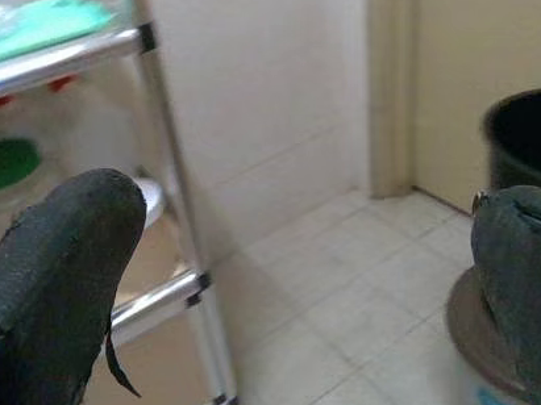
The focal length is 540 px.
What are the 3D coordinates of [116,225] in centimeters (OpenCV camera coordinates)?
(-2.5, 0.4, 8.8)

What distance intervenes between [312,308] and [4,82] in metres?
0.763

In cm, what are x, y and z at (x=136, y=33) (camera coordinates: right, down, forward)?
(-13.7, -17.3, 53.6)

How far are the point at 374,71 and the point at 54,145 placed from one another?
71.0cm

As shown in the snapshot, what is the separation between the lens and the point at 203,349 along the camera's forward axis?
802mm

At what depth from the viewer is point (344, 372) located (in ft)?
3.211

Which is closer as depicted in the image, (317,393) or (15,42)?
(15,42)

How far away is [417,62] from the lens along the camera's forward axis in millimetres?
1150

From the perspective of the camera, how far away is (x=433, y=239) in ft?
3.957

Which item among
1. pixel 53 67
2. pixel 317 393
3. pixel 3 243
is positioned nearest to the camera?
pixel 3 243

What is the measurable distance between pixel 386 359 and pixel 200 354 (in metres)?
0.366

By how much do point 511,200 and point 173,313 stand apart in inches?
27.03

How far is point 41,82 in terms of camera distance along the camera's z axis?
1.646 feet

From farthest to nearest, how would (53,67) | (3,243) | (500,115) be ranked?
(500,115) > (53,67) > (3,243)

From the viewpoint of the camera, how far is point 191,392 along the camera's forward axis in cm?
83.1

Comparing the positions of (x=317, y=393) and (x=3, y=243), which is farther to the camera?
(x=317, y=393)

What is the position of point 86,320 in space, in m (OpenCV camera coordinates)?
(-0.027, 0.017, 0.080)

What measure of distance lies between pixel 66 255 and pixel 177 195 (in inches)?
24.07

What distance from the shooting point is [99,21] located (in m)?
0.543

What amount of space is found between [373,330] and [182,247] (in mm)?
476

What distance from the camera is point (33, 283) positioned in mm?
65

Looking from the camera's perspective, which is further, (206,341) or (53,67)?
(206,341)

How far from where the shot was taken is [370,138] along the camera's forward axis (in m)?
1.253
